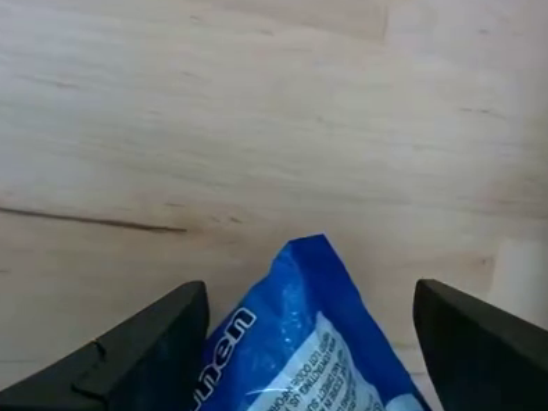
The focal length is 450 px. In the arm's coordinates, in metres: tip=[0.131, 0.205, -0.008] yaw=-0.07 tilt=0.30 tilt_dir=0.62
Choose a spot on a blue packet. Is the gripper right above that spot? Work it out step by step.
Blue packet: at (319, 385)
Where the gripper would land: (320, 303)
Error right in the picture ~ -0.006 m
Error up in the picture ~ -0.009 m
Picture right, in the arm's axes = (cos(yaw), sin(yaw)) = (cos(-0.07), sin(-0.07)) = (0.998, -0.070)
Picture up, in the arm's axes = (-sin(yaw), cos(yaw)) = (0.070, 0.998)
Move = error right * picture right + error up * picture up = -0.006 * (0.998, -0.070) + (-0.009) * (0.070, 0.998) = (-0.007, -0.009) m
New position = tip + move = (0.131, 0.205) + (-0.007, -0.009) = (0.124, 0.196) m
Length of the move = sqrt((-0.007)**2 + (-0.009)**2) = 0.011 m
Lined up (within 0.02 m)? 0.011 < 0.02, so yes
